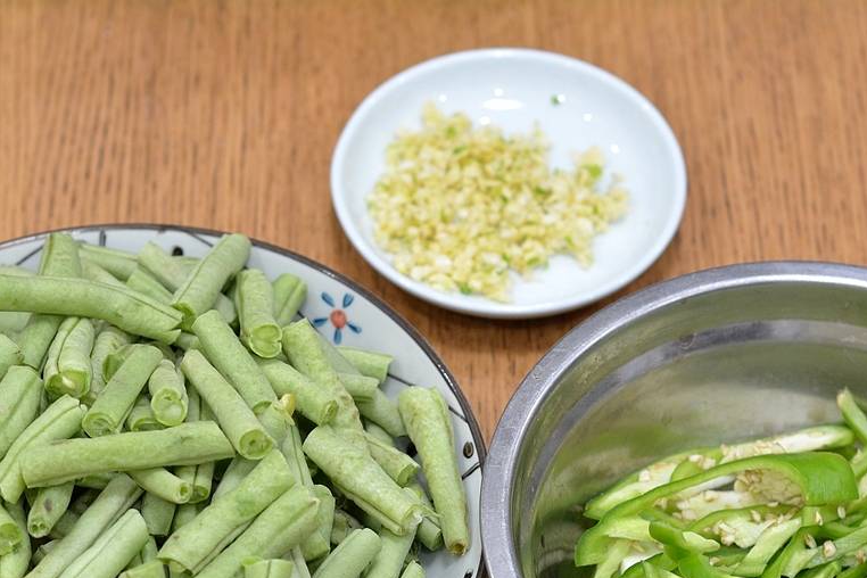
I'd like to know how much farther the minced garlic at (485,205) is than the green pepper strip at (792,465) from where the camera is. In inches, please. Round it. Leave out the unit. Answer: 4
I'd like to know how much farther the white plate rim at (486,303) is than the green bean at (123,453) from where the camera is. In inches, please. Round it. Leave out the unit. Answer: 4
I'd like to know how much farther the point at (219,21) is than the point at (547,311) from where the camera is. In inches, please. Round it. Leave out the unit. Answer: 4
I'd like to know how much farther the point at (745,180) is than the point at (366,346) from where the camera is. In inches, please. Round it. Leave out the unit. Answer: 3
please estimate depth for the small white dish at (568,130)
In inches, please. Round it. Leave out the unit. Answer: 24
